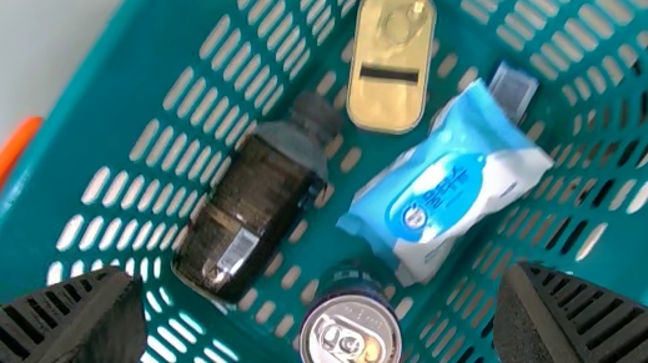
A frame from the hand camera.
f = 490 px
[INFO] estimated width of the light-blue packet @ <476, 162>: 6.9 cm
